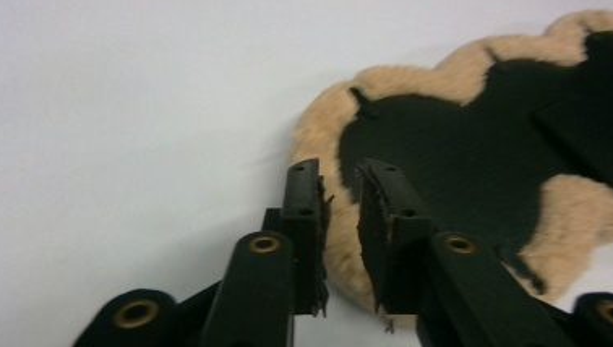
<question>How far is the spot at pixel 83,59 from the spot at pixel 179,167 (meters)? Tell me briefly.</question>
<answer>~0.102 m</answer>
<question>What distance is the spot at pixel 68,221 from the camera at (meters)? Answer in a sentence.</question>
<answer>It's roughly 0.150 m from the lens.</answer>
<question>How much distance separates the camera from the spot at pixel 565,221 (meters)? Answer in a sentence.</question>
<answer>That's 0.140 m.</answer>
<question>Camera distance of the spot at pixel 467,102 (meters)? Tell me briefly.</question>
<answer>About 0.179 m from the camera.</answer>
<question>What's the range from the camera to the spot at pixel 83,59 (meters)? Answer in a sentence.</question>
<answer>That's 0.208 m.</answer>
